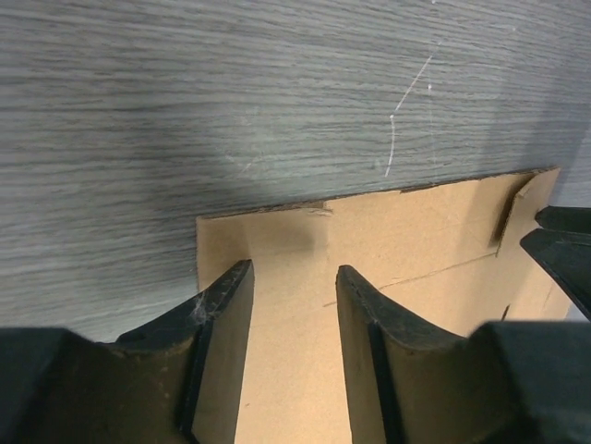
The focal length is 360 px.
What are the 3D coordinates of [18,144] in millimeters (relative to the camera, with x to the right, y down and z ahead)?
(-78, -22, 101)

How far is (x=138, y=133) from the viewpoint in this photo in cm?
11.5

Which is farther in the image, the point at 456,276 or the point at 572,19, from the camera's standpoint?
the point at 456,276

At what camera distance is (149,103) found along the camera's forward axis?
0.369ft

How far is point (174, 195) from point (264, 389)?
12.4 cm

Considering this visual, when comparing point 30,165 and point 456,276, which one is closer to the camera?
point 30,165

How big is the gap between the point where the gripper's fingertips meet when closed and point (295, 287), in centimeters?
3.0

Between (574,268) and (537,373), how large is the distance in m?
0.213

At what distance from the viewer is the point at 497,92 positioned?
0.187 metres

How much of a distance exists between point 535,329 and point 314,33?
0.404 feet

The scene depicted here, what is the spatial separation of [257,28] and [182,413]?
0.112 meters

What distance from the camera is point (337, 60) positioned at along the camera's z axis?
0.137 meters

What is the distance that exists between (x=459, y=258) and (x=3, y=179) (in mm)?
235

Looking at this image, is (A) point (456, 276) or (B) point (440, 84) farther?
(A) point (456, 276)

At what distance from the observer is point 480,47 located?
169 millimetres

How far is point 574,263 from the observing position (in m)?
0.198

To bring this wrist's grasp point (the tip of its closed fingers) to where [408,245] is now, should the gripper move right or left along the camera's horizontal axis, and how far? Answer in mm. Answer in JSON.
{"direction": "right", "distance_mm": 66}

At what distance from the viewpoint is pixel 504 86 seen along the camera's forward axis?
0.618ft

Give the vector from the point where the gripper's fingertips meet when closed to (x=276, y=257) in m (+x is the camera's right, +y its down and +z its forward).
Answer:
(-0.006, -0.002, 0.013)

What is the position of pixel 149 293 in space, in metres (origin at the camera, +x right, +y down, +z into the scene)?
(-0.057, 0.027, 0.140)

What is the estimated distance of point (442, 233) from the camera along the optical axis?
8.47 inches

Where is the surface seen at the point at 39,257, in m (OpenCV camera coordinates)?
(-0.083, 0.011, 0.116)

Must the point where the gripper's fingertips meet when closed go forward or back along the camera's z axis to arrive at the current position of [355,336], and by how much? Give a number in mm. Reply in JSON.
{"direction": "back", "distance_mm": 56}

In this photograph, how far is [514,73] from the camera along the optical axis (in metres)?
0.188

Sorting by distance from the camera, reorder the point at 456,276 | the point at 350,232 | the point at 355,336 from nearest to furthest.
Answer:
the point at 355,336, the point at 350,232, the point at 456,276

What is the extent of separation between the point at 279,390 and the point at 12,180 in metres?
0.163

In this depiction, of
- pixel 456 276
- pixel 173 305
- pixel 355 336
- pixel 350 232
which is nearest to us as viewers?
pixel 355 336
